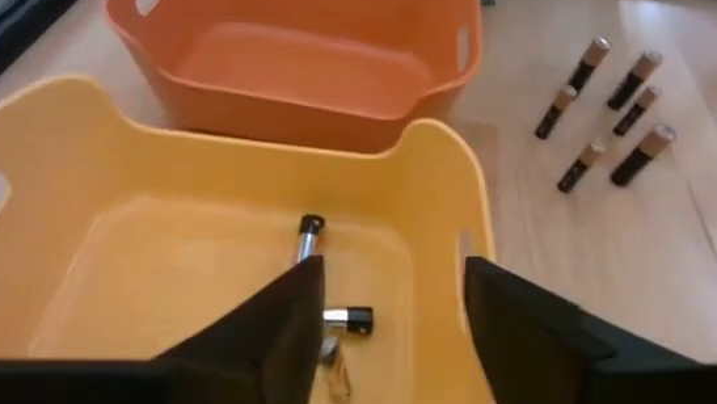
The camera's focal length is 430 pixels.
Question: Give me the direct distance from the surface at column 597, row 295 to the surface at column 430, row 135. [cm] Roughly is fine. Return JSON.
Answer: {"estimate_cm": 14}

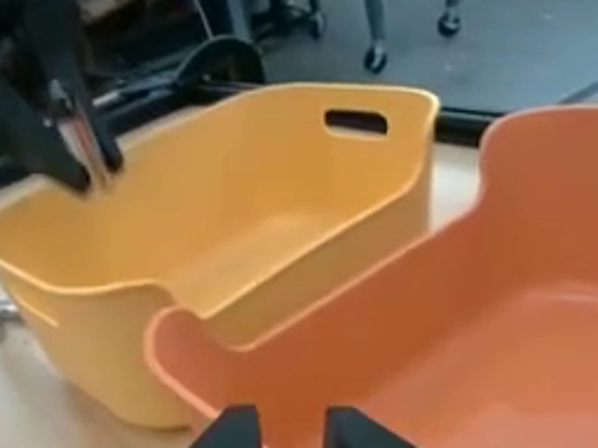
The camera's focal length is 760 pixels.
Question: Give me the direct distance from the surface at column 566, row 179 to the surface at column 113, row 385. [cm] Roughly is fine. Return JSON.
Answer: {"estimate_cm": 20}

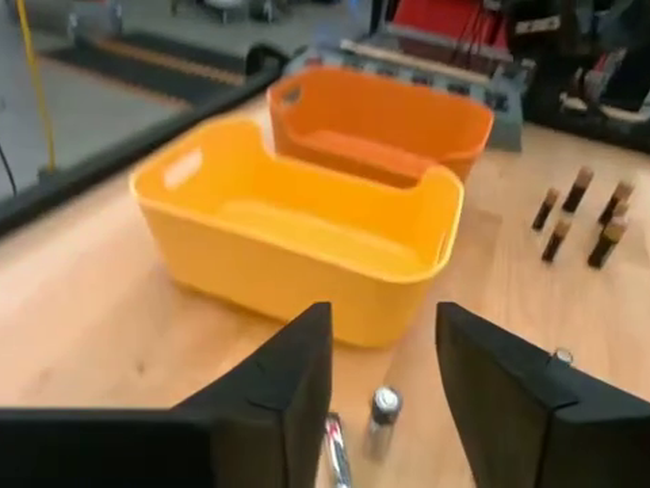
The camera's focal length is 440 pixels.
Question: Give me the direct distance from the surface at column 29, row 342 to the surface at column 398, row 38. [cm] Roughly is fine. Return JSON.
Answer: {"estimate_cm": 274}

